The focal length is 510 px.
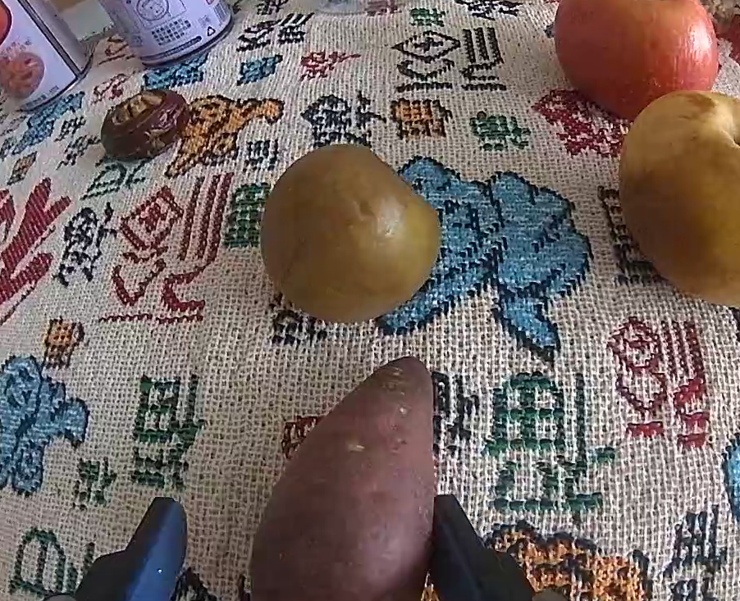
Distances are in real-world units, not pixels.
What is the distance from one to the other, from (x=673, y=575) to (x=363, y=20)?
263mm

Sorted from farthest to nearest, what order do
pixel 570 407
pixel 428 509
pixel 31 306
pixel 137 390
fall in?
1. pixel 31 306
2. pixel 137 390
3. pixel 570 407
4. pixel 428 509

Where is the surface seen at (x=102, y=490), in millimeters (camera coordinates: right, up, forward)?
(-84, -59, 135)

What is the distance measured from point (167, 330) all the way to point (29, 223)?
0.125 metres

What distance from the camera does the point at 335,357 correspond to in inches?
5.68

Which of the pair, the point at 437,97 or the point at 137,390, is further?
the point at 437,97

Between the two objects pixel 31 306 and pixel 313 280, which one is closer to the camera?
pixel 313 280

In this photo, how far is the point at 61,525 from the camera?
13.0 cm

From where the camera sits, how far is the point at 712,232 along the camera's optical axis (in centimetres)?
10.5

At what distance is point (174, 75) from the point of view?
0.787 feet

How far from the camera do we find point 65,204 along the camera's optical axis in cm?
20.9

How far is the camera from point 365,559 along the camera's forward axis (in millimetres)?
84

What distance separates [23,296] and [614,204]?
0.238 m

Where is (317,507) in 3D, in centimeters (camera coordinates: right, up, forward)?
(-0.9, -3.9, 8.9)

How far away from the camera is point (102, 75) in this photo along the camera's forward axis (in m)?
0.275

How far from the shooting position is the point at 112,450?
14.1 cm

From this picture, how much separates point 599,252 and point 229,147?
148 mm

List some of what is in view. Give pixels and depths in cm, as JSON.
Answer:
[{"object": "sweet potato", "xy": [347, 537], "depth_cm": 8.5}]
